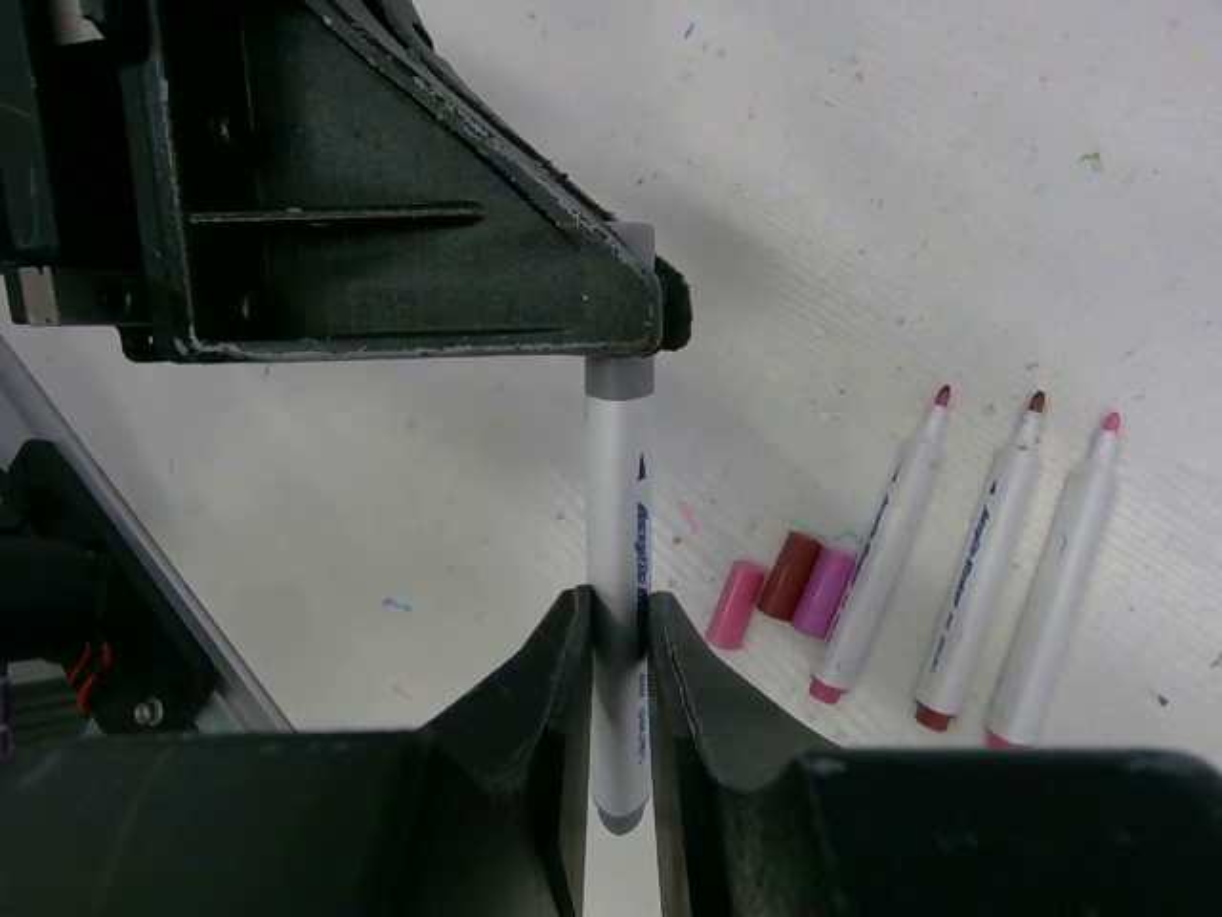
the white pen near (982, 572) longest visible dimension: 11 cm
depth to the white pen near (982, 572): 23 cm
